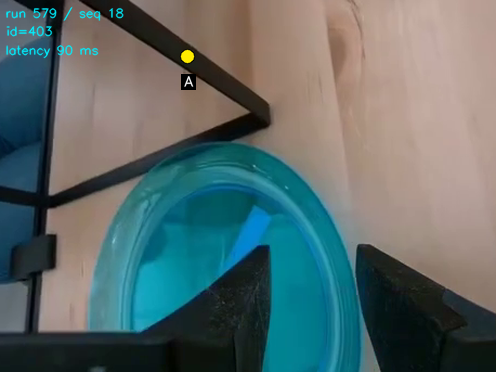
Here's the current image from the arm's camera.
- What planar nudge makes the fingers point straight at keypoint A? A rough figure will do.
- 2 in to the left / 2 in up
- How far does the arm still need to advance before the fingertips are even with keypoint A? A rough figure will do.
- 2 in
